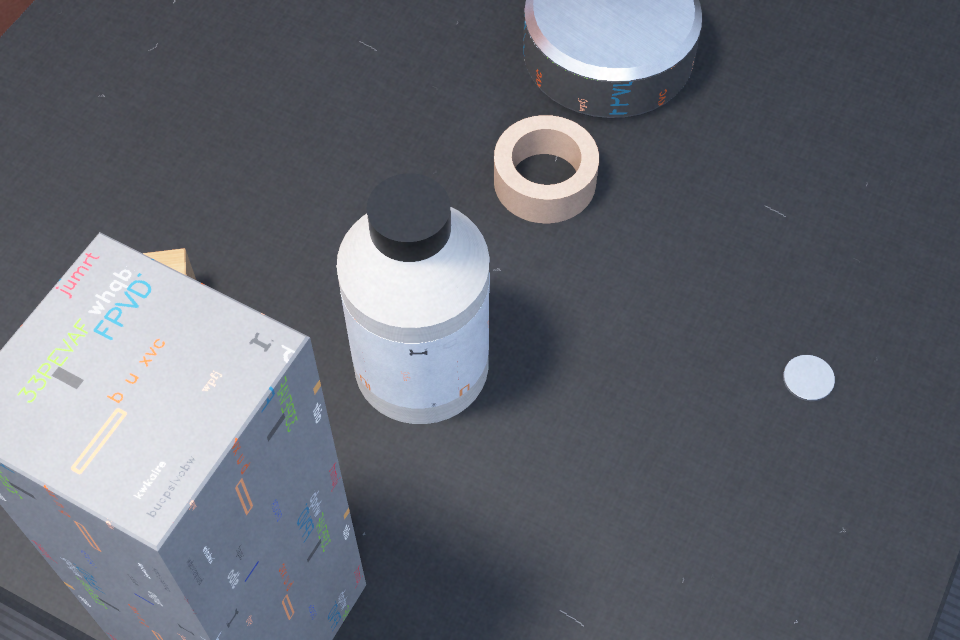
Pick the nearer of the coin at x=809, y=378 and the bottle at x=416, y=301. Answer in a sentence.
The bottle is closer to the camera.
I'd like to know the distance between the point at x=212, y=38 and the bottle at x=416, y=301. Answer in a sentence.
The distance is about 10.0 inches.
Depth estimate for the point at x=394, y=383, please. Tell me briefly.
Somewhere near 21.0 inches.
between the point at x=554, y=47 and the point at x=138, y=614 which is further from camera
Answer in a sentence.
The more distant is the point at x=554, y=47.
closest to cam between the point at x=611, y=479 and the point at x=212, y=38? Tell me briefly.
The point at x=611, y=479, I think.
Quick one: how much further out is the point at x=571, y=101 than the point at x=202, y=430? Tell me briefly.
Approximately 11.7 inches.
